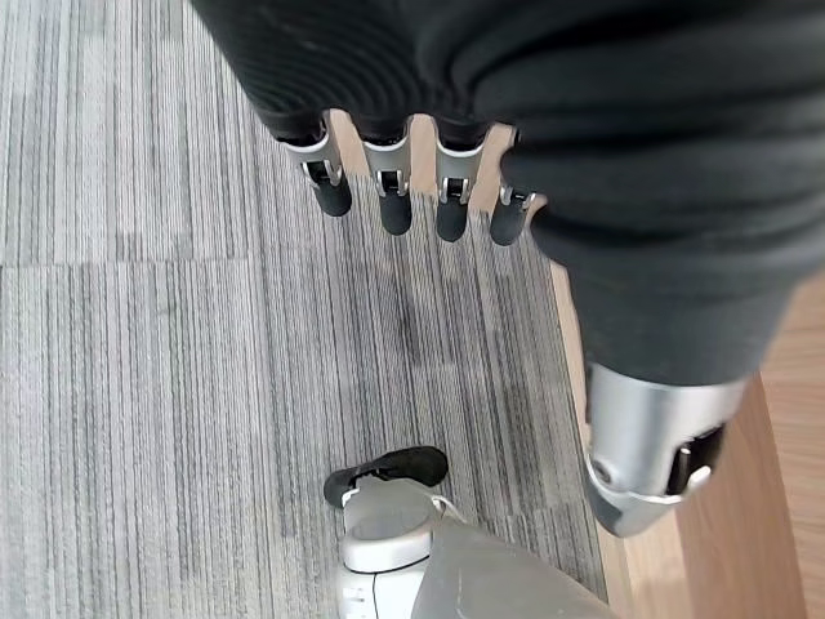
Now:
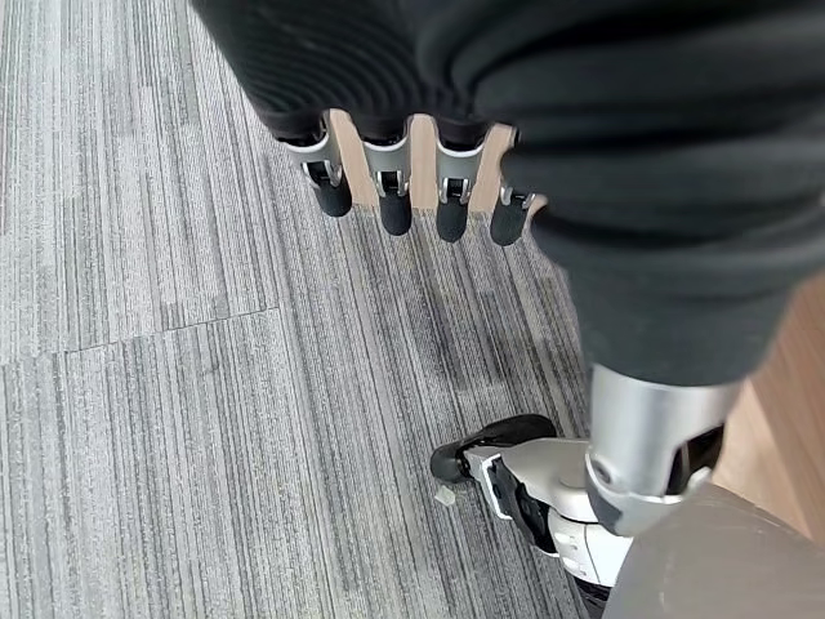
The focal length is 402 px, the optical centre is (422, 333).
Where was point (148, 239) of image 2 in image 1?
[109, 158]
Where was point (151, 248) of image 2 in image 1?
[111, 168]
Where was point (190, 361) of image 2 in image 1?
[144, 298]
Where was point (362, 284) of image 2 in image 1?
[336, 250]
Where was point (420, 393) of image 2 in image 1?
[378, 364]
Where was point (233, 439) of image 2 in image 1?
[185, 383]
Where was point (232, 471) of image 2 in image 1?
[180, 415]
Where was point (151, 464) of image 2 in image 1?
[91, 398]
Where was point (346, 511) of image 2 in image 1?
[291, 466]
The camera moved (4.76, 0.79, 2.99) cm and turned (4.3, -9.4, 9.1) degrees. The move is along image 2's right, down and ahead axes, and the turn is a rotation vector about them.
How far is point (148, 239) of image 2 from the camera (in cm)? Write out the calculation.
In image 1: (109, 158)
Lens distortion: small
With the camera's turn undone = (109, 158) rotated by (-4.3, 9.4, -9.1) degrees = (191, 249)
Parallax in x = 191 - 148 = 43 px
Pixels from centre = 191 - 422 = -231 px
Depth = (focal length * move right - pixels from centre * move ahead) / parallax = (402 * 4.76 - (-231) * 2.99) / 43 = (1913.52 - (-690.69)) / 43 = 2604.21 / 43 = 60.6 cm
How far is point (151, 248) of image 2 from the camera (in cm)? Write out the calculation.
In image 1: (111, 168)
Lens distortion: small
With the camera's turn undone = (111, 168) rotated by (-4.3, 9.4, -9.1) degrees = (194, 257)
Parallax in x = 194 - 151 = 43 px
Pixels from centre = 194 - 422 = -228 px
Depth = (focal length * move right - pixels from centre * move ahead) / parallax = (402 * 4.76 - (-228) * 2.99) / 43 = (1913.52 - (-681.72)) / 43 = 2595.24 / 43 = 60.4 cm
